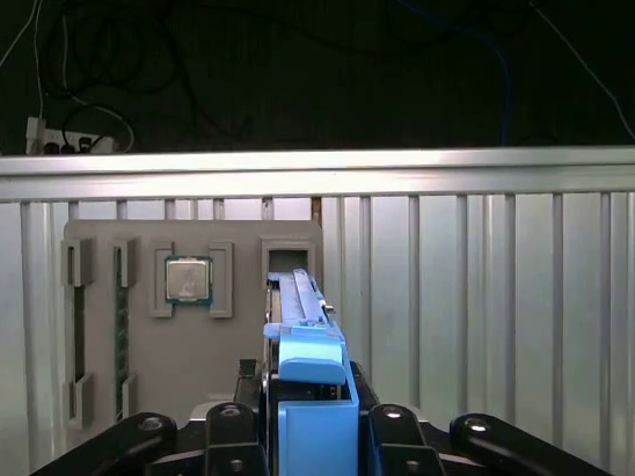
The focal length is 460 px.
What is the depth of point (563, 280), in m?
0.376
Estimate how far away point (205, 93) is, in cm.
120.4
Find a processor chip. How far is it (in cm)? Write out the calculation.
Position in the image: (188, 273)
Endpoints: (166, 280), (210, 280)
Size in the image = 210 - 166 = 44 px
True size: about 3.4 cm
Depth = focal length * true size / size in the image = 460 * 3.4 / 44 = 35.5 cm
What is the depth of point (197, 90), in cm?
120.4
